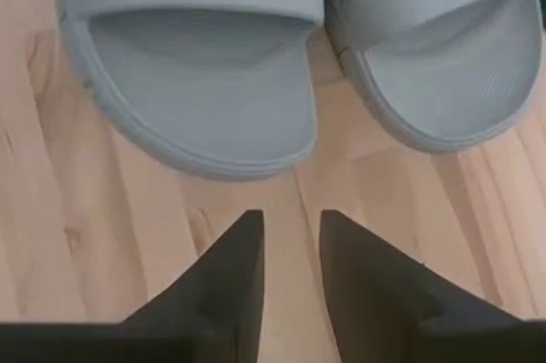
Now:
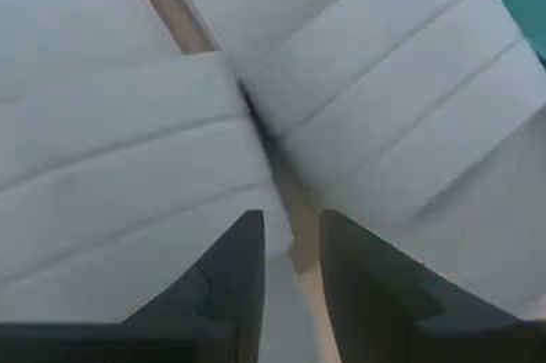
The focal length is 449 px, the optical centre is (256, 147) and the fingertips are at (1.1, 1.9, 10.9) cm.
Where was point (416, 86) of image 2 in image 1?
out of view
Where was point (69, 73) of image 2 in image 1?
out of view
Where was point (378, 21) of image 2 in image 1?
out of view
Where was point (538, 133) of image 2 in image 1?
[526, 15]
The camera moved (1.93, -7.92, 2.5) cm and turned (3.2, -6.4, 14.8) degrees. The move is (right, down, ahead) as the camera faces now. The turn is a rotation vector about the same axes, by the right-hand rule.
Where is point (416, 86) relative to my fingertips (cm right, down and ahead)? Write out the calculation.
In image 1: out of view, so can't triangulate
Estimated depth ≈ 14.7 cm
Right of the camera = (x − centre x) × depth ÷ focal length = (416 − 256) × 14.7 ÷ 449 = 5.2 cm
Down from the camera = (y − centre y) × depth ÷ focal length = (86 − 147) × 14.7 ÷ 449 = -2.0 cm
Offset = (right, down, depth) − fingertips = (5.2, -2.0, 14.7) − (1.1, 1.9, 10.9) = (4.1, -3.9, 3.8) cm
Would closing now pinch that exact spot? no
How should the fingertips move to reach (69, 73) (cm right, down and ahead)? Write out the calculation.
In image 1: out of view, so can't triangulate
Estimated depth ≈ 17.3 cm
Right of the camera = (x − centre x) × depth ÷ focal length = (69 − 256) × 17.3 ÷ 449 = -7.2 cm
Down from the camera = (y − centre y) × depth ÷ focal length = (73 − 147) × 17.3 ÷ 449 = -2.9 cm
Offset = (right, down, depth) − fingertips = (-7.2, -2.9, 17.3) − (1.1, 1.9, 10.9) = (-8.3, -4.8, 6.4) cm
Would closing now pinch that exact spot? no
